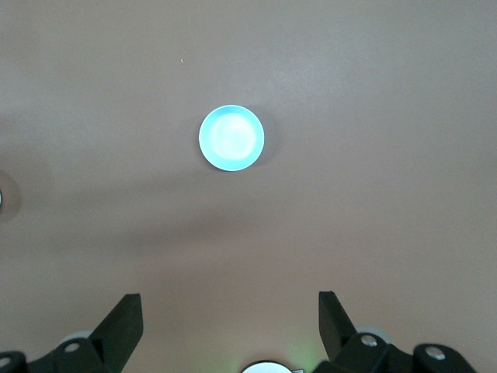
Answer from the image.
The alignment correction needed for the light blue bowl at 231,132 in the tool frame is 0.021 metres left and 0.117 metres up.
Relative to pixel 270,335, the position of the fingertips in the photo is higher.
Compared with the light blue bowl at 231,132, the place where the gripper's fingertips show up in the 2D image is lower.
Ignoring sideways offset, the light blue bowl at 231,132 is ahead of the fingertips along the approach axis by 0.430 metres.
